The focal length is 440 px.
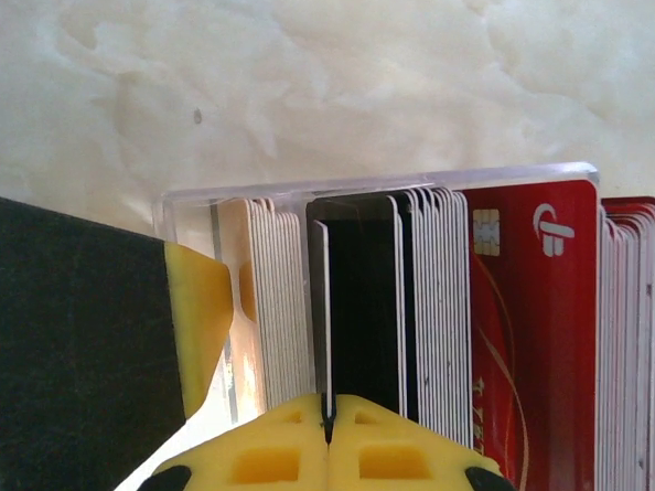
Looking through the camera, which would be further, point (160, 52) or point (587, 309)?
point (160, 52)

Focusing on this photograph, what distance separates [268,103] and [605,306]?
0.388 ft

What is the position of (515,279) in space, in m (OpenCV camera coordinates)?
(0.040, 0.007, 0.091)

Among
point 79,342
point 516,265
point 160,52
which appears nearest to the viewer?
point 79,342

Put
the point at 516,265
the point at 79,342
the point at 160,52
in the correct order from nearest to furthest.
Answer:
the point at 79,342
the point at 516,265
the point at 160,52

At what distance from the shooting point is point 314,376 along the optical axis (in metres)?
0.10

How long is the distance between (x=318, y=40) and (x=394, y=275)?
0.328 feet

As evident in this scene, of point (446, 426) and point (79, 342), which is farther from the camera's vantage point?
point (446, 426)

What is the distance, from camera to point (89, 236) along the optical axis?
70mm

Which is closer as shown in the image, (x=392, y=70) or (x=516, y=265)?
(x=516, y=265)

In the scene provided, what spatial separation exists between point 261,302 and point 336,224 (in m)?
0.03

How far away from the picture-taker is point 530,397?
0.09 meters

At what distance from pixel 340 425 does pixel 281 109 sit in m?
0.11

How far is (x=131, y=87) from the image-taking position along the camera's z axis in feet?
0.49

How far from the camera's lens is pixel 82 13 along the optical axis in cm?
14.5

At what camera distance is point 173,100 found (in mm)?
150

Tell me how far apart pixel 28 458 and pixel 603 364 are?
9.9cm

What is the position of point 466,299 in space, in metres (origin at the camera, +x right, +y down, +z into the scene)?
(0.030, 0.012, 0.092)

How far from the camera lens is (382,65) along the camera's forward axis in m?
0.15

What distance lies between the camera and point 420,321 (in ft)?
0.29

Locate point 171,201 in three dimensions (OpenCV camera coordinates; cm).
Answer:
(-5.5, -1.5, 15.2)

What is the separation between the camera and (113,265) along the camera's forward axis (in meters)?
0.07

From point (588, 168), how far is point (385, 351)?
0.12 m
